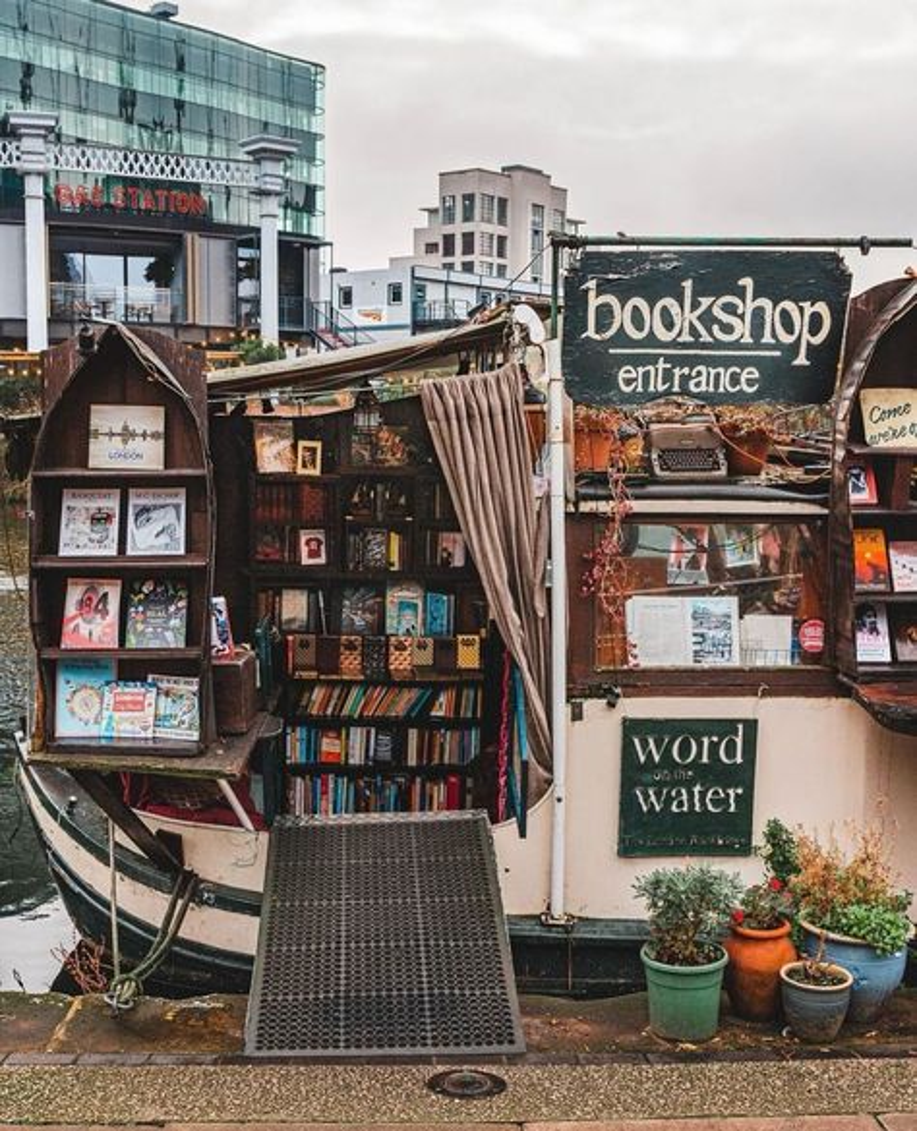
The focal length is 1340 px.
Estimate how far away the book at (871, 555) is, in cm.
764.5
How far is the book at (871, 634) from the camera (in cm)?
766.0
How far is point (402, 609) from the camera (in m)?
8.602
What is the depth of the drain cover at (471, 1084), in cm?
556.6
